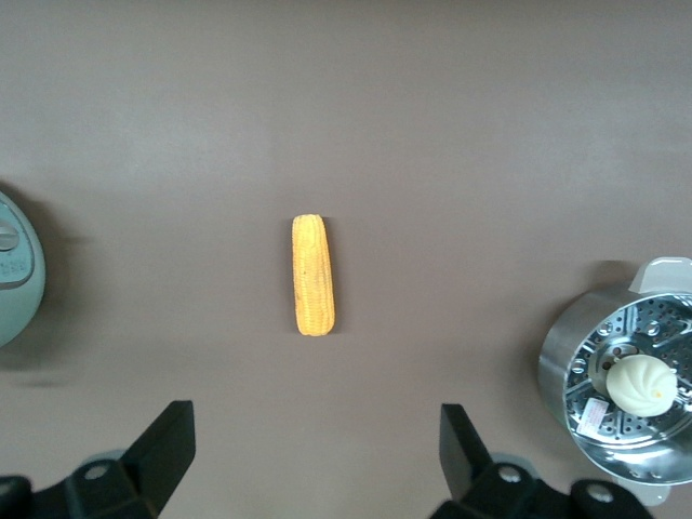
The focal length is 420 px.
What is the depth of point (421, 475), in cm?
59.8
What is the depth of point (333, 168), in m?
0.540
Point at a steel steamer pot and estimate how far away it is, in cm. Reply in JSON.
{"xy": [562, 357], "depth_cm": 50.1}
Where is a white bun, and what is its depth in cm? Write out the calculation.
Pixel: (640, 383)
Opposite edges: (641, 355), (641, 417)
Size in the image = 417 - 355 = 62 px
Real size: about 7.9 cm
Depth = focal length * real size / size in the image = 420 * 7.9 / 62 = 53.5 cm
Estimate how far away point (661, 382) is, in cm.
51.2
